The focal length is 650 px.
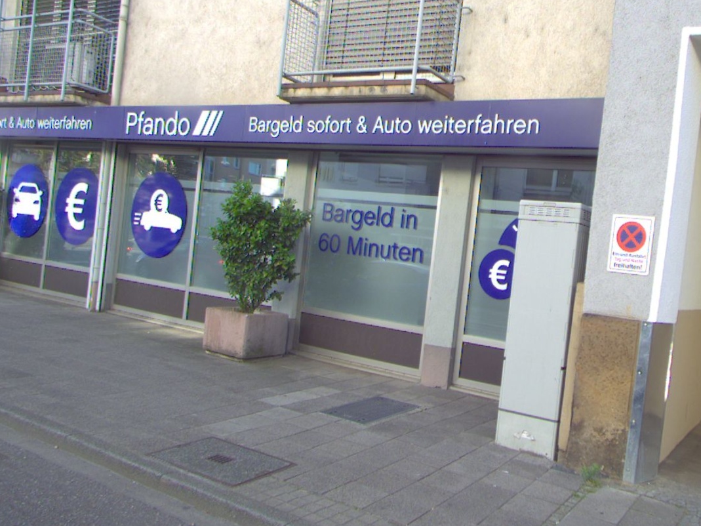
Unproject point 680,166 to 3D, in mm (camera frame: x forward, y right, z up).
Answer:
(4215, 2291, 651)

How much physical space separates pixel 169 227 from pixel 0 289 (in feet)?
13.7

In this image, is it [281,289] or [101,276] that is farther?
[101,276]

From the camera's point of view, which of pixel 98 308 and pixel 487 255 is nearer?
pixel 487 255

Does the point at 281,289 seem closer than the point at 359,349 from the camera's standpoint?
No

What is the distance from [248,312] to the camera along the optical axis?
7840 millimetres

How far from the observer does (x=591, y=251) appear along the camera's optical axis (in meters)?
4.80

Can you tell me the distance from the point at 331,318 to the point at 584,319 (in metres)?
3.86

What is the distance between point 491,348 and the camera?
6571mm

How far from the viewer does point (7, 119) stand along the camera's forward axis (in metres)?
11.3

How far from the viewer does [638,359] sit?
13.9 ft

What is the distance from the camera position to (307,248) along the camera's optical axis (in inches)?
321

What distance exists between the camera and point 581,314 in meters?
4.55

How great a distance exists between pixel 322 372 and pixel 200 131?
11.3ft

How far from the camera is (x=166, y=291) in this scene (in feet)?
31.8

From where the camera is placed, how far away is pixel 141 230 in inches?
399

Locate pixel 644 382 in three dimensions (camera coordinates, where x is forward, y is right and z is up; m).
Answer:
(4.19, 2.02, -0.79)

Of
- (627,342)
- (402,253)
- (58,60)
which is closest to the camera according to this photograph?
(627,342)

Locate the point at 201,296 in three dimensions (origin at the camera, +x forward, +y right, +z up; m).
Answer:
(9.28, -1.97, -0.44)

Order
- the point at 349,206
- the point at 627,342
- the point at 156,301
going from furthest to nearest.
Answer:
1. the point at 156,301
2. the point at 349,206
3. the point at 627,342

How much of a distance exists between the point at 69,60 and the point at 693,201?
9123 millimetres

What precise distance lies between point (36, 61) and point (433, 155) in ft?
22.7

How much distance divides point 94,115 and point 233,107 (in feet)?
7.39
